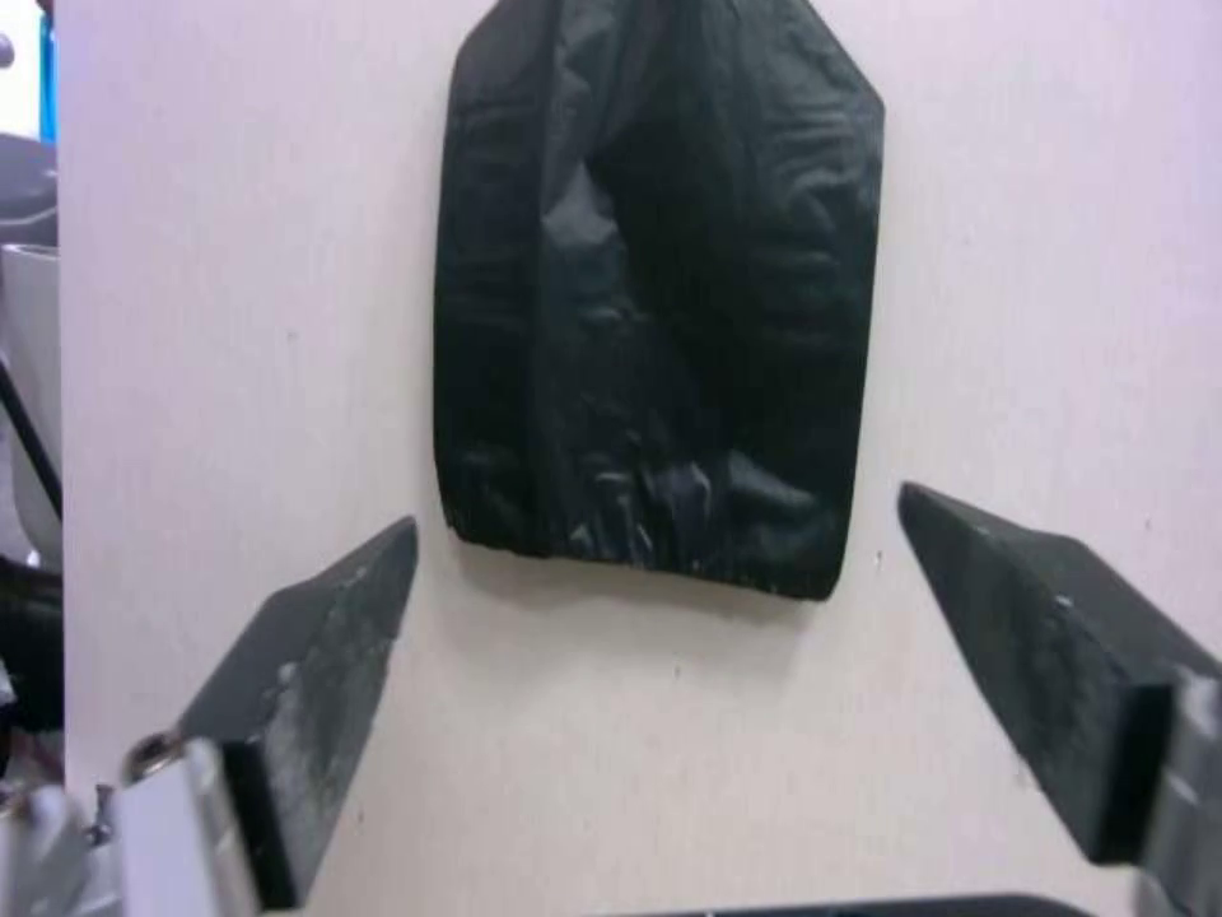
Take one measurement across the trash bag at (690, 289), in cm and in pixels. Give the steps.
Actual span ≈ 30.1 cm
Edge pixels: (436, 270), (869, 303)
Span in pixels = √((869 − 436)² + (303 − 270)²) = 434 px
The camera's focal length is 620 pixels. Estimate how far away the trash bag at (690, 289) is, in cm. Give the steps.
Distance from the camera = focal length × actual span / span in pixels = 620 × 30.1 / 434 = 43.0 cm
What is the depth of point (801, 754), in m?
0.478
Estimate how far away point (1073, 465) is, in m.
0.403
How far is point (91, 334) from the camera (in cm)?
61.4
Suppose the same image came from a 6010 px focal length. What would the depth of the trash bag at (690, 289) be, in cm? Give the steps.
Distance from the camera = focal length × actual span / span in pixels = 6010 × 30.1 / 434 = 416.8 cm
